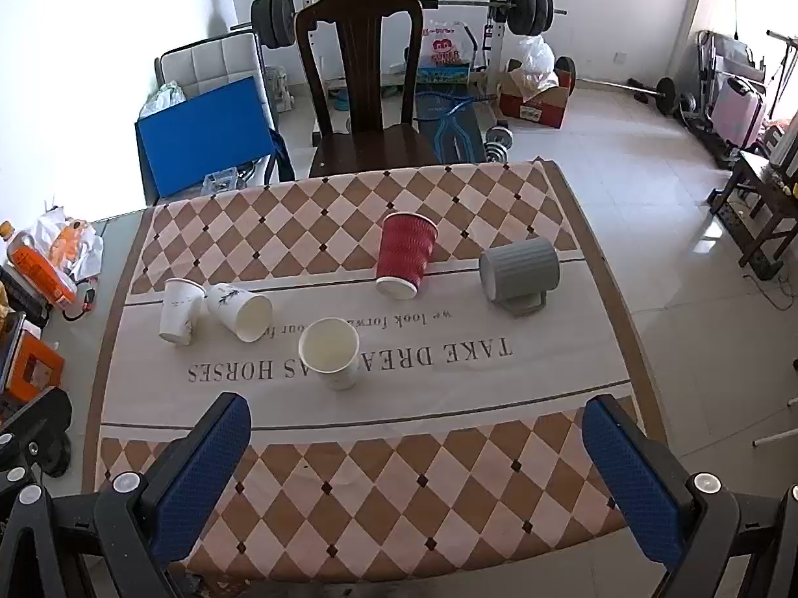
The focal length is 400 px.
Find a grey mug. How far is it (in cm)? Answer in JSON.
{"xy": [517, 273], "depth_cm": 54.9}
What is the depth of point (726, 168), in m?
2.009
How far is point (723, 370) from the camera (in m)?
1.238
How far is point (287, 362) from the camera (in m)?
0.549
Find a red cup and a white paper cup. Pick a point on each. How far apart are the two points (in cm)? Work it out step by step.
Red cup: at (409, 235), depth ≈ 58.2 cm
White paper cup: at (182, 299), depth ≈ 53.8 cm
Difference in the image plane ≈ 36.0 cm
Depth difference = 58.2 − 53.8 = 4.4 cm
Distance = √(difference in the image plane² + depth difference²) = √(36.0² + 4.4²) = 36.3 cm
